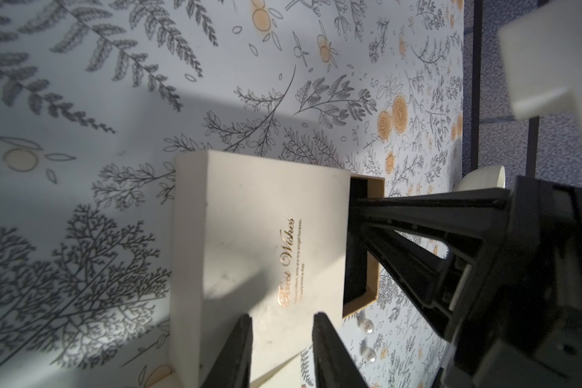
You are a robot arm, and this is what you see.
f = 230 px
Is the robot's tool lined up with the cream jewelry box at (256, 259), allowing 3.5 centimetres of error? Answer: yes
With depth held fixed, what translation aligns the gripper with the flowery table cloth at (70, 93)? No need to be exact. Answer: left 7 centimetres and up 8 centimetres
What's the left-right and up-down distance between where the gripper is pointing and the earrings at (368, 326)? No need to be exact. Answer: right 9 centimetres and down 12 centimetres
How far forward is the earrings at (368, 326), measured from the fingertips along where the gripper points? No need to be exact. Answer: 8 centimetres
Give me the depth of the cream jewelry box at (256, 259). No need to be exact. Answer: 10 centimetres
